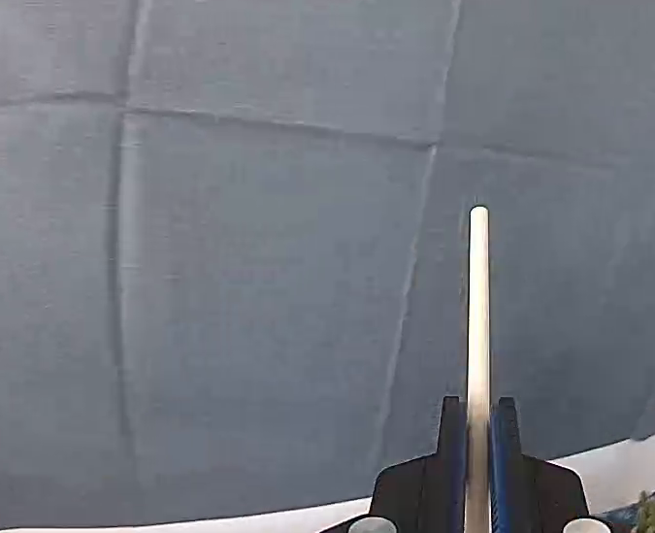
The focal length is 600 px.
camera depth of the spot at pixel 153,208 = 35.1 cm
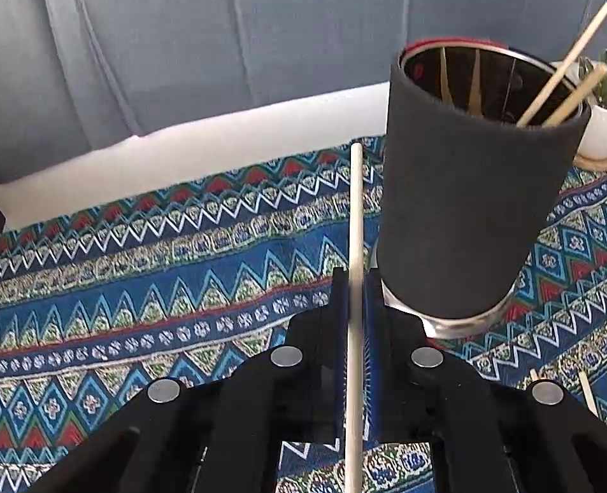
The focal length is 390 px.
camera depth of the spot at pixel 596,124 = 30.9 cm
